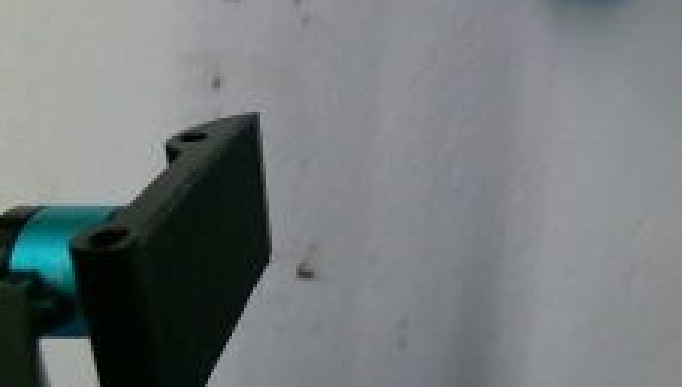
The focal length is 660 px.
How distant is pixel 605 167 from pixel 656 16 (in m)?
0.055

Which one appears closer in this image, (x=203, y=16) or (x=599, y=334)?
(x=599, y=334)

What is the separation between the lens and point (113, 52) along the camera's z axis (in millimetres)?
252

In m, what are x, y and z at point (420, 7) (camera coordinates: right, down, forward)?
(0.028, -0.066, 0.225)

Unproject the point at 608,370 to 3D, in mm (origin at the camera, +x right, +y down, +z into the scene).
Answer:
(93, 62, 221)

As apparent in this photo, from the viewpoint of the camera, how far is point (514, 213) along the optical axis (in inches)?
8.81

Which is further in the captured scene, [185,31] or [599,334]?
[185,31]

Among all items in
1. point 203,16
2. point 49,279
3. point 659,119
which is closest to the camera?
point 49,279

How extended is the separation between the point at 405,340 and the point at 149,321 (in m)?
0.170

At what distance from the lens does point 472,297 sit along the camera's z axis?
0.229 meters

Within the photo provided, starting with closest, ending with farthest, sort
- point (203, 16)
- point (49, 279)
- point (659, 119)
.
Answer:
1. point (49, 279)
2. point (659, 119)
3. point (203, 16)

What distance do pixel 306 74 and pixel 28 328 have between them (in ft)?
0.578

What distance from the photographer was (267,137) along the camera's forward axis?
0.791 ft

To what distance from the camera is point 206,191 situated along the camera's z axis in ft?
0.296

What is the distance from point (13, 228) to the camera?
0.090 metres

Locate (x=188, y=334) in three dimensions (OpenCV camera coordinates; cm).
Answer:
(-1.8, 1.7, 8.5)

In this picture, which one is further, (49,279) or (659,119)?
(659,119)

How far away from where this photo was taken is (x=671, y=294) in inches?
8.43

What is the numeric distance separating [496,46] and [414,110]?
0.036 meters

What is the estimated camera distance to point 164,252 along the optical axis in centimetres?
7.9

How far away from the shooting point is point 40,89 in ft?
0.851

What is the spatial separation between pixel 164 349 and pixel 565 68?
0.178m

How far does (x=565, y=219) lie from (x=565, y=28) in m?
0.066
